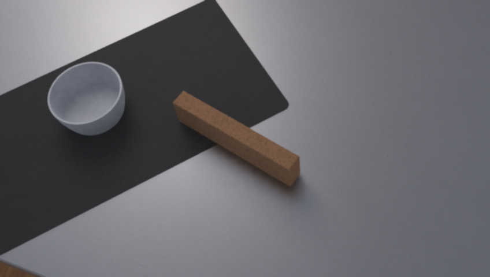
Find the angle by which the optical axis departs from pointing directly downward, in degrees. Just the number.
31
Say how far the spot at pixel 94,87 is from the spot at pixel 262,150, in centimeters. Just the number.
29.2
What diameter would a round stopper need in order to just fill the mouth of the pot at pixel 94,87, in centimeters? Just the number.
10.0
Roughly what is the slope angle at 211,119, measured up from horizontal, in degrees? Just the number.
0
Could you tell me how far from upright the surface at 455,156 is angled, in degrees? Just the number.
90
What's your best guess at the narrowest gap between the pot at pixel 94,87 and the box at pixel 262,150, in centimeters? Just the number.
7.7
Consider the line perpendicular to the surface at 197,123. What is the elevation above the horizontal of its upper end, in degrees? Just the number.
0
